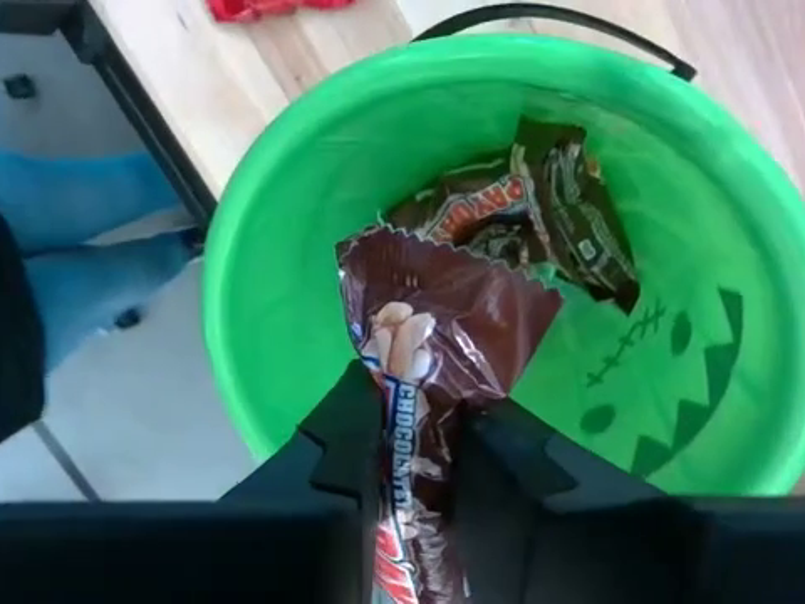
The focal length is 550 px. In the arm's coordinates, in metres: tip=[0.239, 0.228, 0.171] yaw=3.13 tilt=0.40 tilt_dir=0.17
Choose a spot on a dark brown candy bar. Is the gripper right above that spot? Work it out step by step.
Dark brown candy bar: pixel (591, 244)
Where the gripper would land: (422, 391)
Gap right in the picture: about 0.027 m
Gap up in the picture: about -0.010 m (measured in the arm's xy plane; from this camera angle, the point appears above the landing spot)
Picture right, in the arm's axes = (cos(yaw), sin(yaw)) = (cos(3.13), sin(3.13)) = (-1.000, 0.012)
Picture up, in the arm's axes = (-sin(yaw), cos(yaw)) = (-0.012, -1.000)
Move = gap right * picture right + gap up * picture up = 0.027 * (-1.000, 0.012) + (-0.010) * (-0.012, -1.000) = (-0.027, 0.010) m
Target = tip + move = (0.239, 0.228) + (-0.027, 0.010) = (0.212, 0.238) m
Length of the move = sqrt((-0.027)^2 + 0.010^2) = 0.029 m
Lined up (within 0.02 m)? 0.029 >= 0.02, so no
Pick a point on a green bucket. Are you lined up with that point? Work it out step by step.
Green bucket: pixel (686, 386)
Where the gripper would land: (422, 391)
Gap right in the picture: about 0.062 m
Gap up in the picture: about -0.036 m
Picture right, in the arm's axes = (cos(yaw), sin(yaw)) = (cos(3.13), sin(3.13)) = (-1.000, 0.012)
Picture up, in the arm's axes = (-sin(yaw), cos(yaw)) = (-0.012, -1.000)
Move = gap right * picture right + gap up * picture up = 0.062 * (-1.000, 0.012) + (-0.036) * (-0.012, -1.000) = (-0.062, 0.037) m
Target = tip + move = (0.239, 0.228) + (-0.062, 0.037) = (0.177, 0.265) m
Length of the move = sqrt((-0.062)^2 + 0.037^2) = 0.072 m
Lined up (within 0.02 m)? 0.072 >= 0.02, so no
